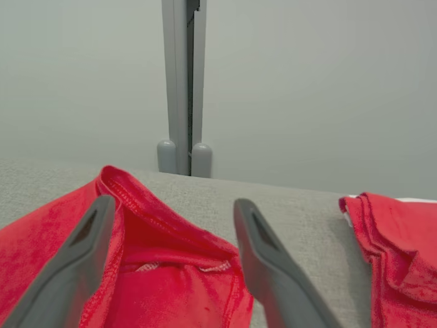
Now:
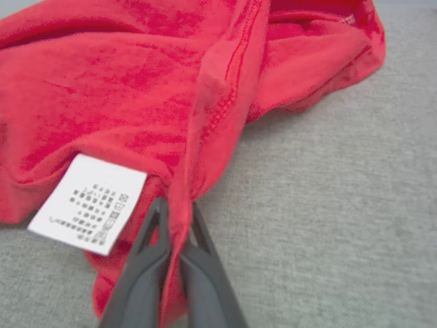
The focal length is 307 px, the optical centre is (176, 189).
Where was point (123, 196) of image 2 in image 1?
out of view
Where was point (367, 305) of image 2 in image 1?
out of view
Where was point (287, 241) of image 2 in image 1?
out of view
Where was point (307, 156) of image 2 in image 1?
out of view
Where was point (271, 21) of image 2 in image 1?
[139, 266]
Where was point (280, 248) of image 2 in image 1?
out of view
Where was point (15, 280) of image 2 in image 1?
out of view
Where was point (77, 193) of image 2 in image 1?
out of view
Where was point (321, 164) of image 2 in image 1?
out of view
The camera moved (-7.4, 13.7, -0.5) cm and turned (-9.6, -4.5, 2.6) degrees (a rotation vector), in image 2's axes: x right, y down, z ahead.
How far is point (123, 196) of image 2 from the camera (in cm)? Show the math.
Same point in image 1: out of view, so can't triangulate
Depth by eye ≈ 10.1 cm
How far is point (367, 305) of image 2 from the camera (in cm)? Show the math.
Same point in image 1: out of view, so can't triangulate
Depth by eye ≈ 9.8 cm
